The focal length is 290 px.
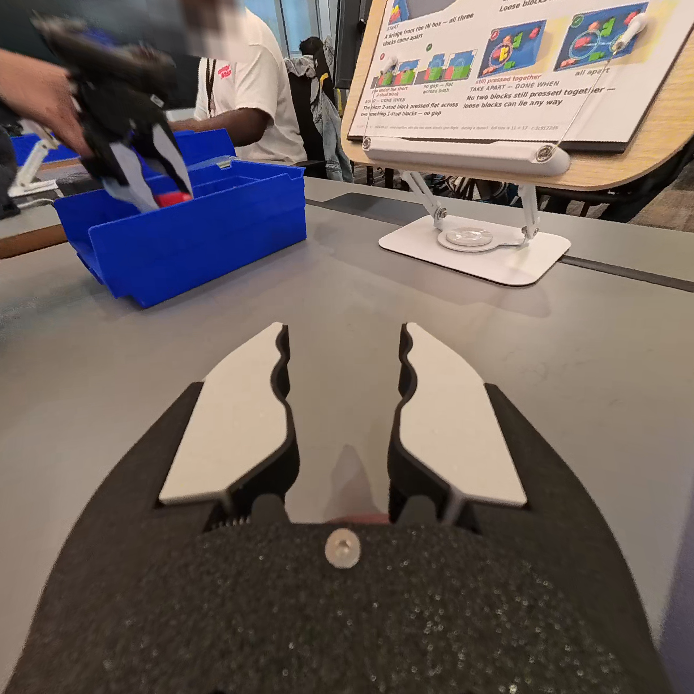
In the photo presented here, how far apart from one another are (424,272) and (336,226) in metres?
0.23

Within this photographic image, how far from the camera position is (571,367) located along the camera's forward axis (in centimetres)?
23.5

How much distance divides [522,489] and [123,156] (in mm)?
468

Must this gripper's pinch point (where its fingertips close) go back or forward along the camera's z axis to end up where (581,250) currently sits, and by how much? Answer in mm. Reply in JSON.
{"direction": "forward", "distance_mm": 239}

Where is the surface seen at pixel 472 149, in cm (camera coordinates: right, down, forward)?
(11.2, -17.6, 26.0)

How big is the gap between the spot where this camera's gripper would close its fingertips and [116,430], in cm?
20.8

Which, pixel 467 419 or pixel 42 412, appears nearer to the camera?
pixel 467 419

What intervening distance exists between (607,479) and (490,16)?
387mm

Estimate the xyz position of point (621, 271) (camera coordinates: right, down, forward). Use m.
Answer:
(0.315, -0.086, 0.334)

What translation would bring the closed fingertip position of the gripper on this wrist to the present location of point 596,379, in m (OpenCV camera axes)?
(0.192, 0.034, 0.080)

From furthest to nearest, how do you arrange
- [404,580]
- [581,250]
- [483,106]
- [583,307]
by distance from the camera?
[581,250] > [583,307] > [483,106] > [404,580]

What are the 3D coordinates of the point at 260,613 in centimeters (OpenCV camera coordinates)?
(-1.2, 3.9, 4.2)

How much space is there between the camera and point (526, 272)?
0.34 metres

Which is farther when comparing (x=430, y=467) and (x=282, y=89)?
(x=282, y=89)

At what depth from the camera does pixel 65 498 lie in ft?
0.61

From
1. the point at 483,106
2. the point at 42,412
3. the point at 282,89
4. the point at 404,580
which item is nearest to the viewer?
the point at 404,580

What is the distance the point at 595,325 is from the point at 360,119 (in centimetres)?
34.8

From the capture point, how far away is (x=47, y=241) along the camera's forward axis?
58.5 centimetres

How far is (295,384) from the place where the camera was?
0.808ft

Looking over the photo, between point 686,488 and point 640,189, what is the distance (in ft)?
5.71

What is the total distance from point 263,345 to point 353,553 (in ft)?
0.25

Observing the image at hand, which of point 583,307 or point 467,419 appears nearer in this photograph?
point 467,419

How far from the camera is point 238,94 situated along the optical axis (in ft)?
3.40

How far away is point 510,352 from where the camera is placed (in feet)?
0.83

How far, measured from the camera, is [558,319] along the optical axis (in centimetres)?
28.1

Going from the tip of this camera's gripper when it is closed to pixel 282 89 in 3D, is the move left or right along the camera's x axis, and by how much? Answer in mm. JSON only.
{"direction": "left", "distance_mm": 248}

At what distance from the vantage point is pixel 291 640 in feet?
0.13
